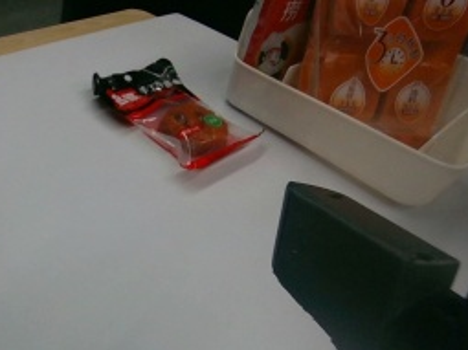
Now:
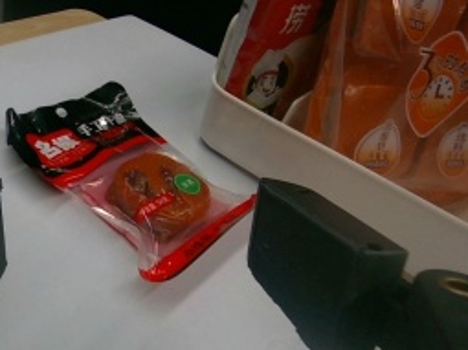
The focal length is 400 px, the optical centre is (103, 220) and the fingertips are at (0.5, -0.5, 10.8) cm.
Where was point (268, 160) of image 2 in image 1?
[274, 112]
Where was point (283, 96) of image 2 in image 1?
[286, 65]
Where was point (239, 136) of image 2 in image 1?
[253, 95]
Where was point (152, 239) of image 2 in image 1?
[188, 150]
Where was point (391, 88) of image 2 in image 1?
[355, 56]
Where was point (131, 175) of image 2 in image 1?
[175, 114]
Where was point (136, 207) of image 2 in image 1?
[178, 132]
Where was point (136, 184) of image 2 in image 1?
[179, 119]
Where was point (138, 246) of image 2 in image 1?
[178, 156]
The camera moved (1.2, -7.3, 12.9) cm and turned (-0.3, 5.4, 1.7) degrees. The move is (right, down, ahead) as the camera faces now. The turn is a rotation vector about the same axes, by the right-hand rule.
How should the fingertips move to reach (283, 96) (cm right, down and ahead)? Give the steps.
In image 1: (286, 65)
Lens distortion: small
Corrected for the turn = (286, 65) rotated by (0.3, -5.4, -1.7) degrees = (238, 64)
Disparity in x = 238 - 283 = -45 px
Pixels from centre = 238 - 103 = 135 px
Depth = (focal length * move right - pixels from centre * move ahead) / disparity = (400 * 1.2 - 135 * 12.9) / (-45) = (480 - 1741.5) / (-45) = -1261.5 / (-45) = 28.0 cm
Right of the camera ~ 12.7 cm
Down from the camera ~ -8.8 cm
From the fingertips = (right, down, depth) - fingertips = (12.7, -8.8, 28.0) - (0.5, -0.5, 10.8) = (12.2, -8.3, 17.2) cm
Between the fingers? no
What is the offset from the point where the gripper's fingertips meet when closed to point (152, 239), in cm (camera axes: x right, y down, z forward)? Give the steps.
In image 1: (188, 150)
Lens distortion: small
Corrected for the turn = (188, 150) rotated by (0.3, -5.4, -1.7) degrees = (147, 147)
Disparity in y = 147 - 239 = -92 px
Pixels from centre = 147 - 220 = -73 px
Depth = (focal length * move down - pixels from centre * move ahead) / disparity = (400 * (-7.3) - (-73) * 12.9) / (-92) = (-2920 - (-941.7)) / (-92) = -1978.3 / (-92) = 21.5 cm
Right of the camera = (x - centre x) * depth / focal length = (152 - 103) * 21.5 / 400 = 2.6 cm
Down from the camera = (y - centre y) * depth / focal length = (239 - 220) * 21.5 / 400 = 1.0 cm
From the fingertips = (right, down, depth) - fingertips = (2.6, 1.0, 21.5) - (0.5, -0.5, 10.8) = (2.1, 1.5, 10.7) cm
Between the fingers? no
